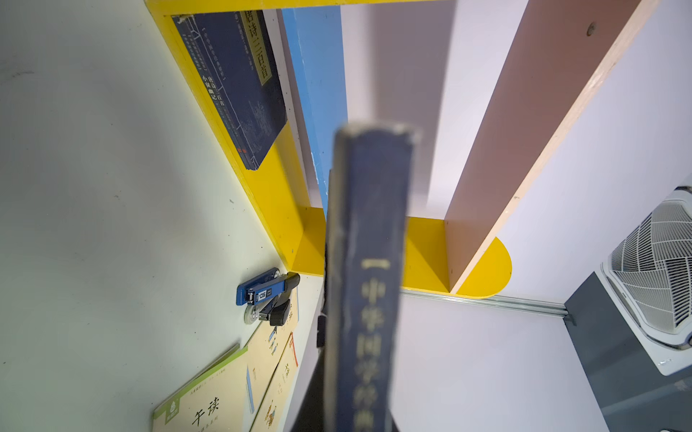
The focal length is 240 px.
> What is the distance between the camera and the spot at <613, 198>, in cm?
60.8
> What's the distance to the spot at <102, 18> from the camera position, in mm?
199
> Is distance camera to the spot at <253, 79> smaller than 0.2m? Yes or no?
No
